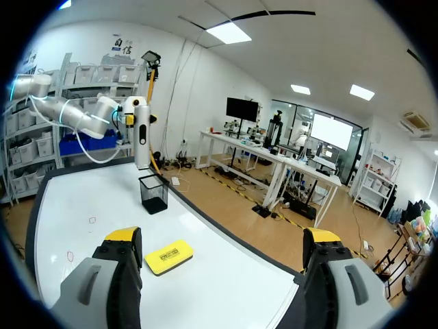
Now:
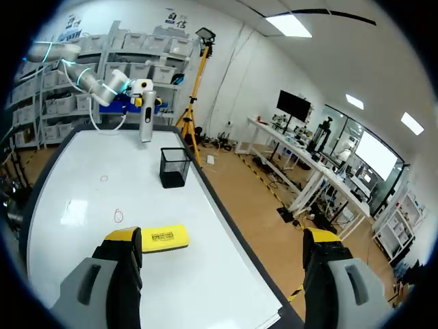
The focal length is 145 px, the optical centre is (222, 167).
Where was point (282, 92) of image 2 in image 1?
[229, 99]
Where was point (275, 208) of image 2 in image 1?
[250, 208]
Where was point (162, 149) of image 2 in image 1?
[140, 179]
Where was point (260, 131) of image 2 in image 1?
[215, 142]
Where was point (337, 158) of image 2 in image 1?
[294, 146]
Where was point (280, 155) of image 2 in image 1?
[240, 158]
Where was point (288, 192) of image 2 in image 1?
[257, 191]
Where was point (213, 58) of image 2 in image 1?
[159, 80]
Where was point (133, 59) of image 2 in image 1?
[85, 94]
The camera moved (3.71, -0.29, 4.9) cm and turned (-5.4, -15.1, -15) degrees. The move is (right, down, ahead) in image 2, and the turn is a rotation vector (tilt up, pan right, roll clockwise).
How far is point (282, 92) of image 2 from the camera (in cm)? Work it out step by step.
Match in image 1: (229, 99)
Lens distortion: too large to triangulate
Depth by eye ~ 212.7 cm
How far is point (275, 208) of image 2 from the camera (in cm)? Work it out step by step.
Match in image 1: (250, 208)
Lens distortion: small
With the camera's turn undone = (250, 208) rotated by (5.4, 15.1, 15) degrees = (280, 208)
Disparity in x = 280 - 275 = 5 px, too small to triangulate
Depth by eye ~ 175.5 cm
